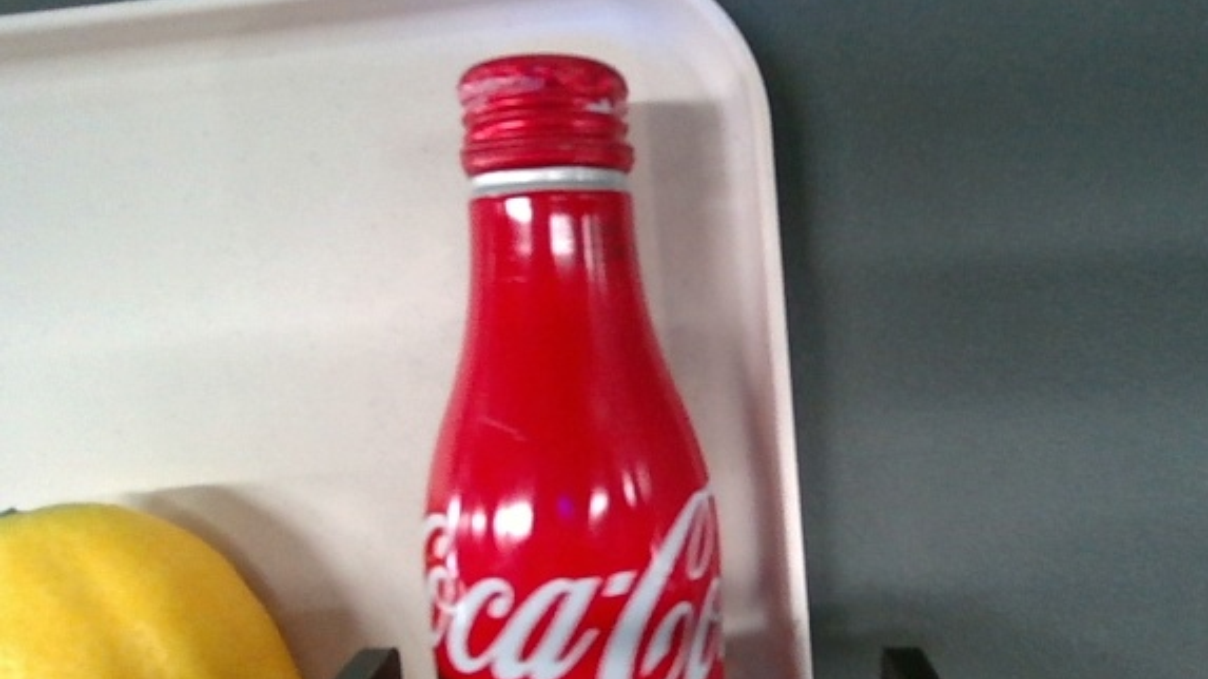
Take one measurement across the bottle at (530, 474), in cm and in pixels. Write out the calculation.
Physical size ≈ 4.4 cm
Edges: (430, 477), (704, 470)
Apparent size = sqrt((704 - 430)^2 + (477 - 470)^2) = 274 px
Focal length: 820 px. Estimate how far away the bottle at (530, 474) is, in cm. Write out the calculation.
Distance = focal length * physical size / apparent size = 820 * 4.4 / 274 = 13.2 cm
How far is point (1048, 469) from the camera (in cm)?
17.1
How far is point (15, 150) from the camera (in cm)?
17.0
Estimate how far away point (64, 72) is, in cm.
16.7
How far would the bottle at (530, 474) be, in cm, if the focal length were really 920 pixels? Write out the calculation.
Distance = focal length * physical size / apparent size = 920 * 4.4 / 274 = 14.8 cm
